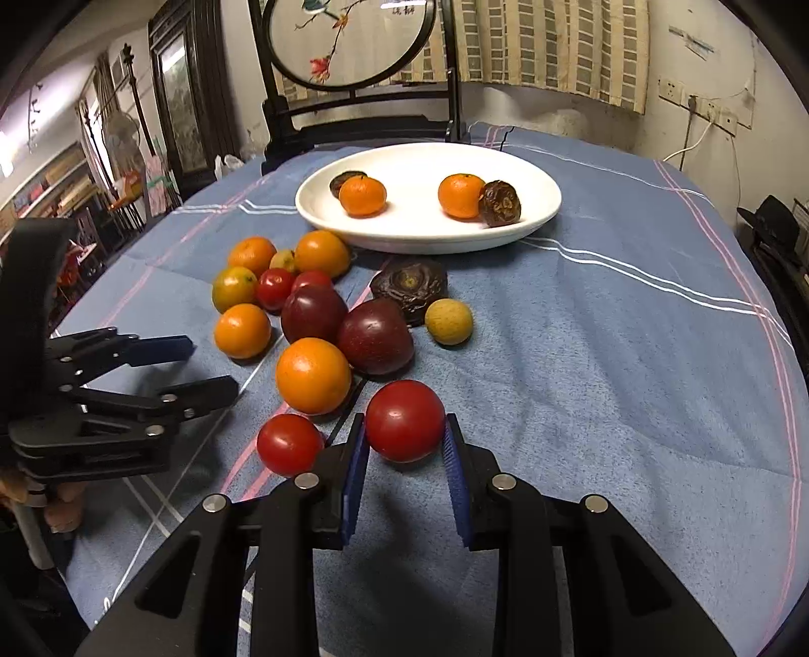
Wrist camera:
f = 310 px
[request] With sorted(objs, key=lambda o: -o.x), would the blue cloth seen at 622,368 appear after or before a detection at the image's centre column?
[reply] before
[request] To slide the blue cloth seen at 622,368 away from the centre of the photo, which side of it should you push on, right or left?
[reply] left
[request] To help a person at the camera spot the orange seen at 313,375, should I tell them it's left or right of the small yellow-tan round fruit seen at 448,320?
[reply] left
[request] Suppose the small yellow-tan round fruit seen at 448,320 and the orange seen at 313,375 switched positions. On which side of the small yellow-tan round fruit seen at 448,320 would the orange seen at 313,375 then be, left or right?
[reply] right
